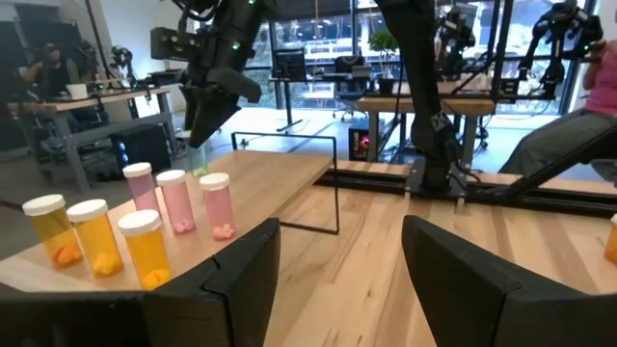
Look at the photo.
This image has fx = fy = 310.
From the camera's view, which way should the round white cap located at (45, 203) not be slid if it is meant to get closer to the pink medicine bottle located at (172, 178) sideways: right or left? Answer: left
Which way should the pink medicine bottle located at (172, 178) be pushed to move it toward the middle of the photo, right or left? Answer: right
Looking at a transparency of this image from the side where it reads correctly, is the round white cap located at (45, 203) to the left or right? Answer: left
